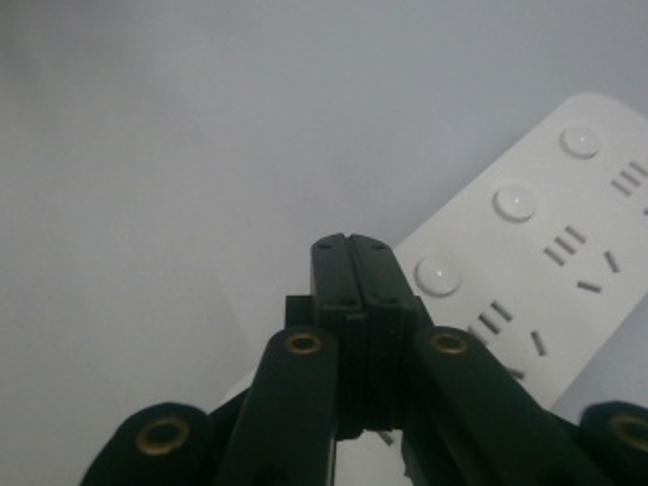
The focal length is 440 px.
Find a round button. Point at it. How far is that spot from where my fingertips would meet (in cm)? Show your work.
Where the fingertips would meet: at (333, 268), depth ~ 11.2 cm
Round button: at (515, 205), depth ~ 15.7 cm
Ahead = object depth - fingertip depth = 15.7 - 11.2 = 4.5 cm
Right of the fingertips ~ 6.8 cm
Down from the fingertips ~ -2.0 cm
Distance = sqrt(ahead**2 + right**2 + down**2) = sqrt(4.5**2 + 6.8**2 + (-2.0)**2) = 8.4 cm
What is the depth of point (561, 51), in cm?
23.8
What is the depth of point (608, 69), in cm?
23.3
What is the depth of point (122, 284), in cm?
17.6
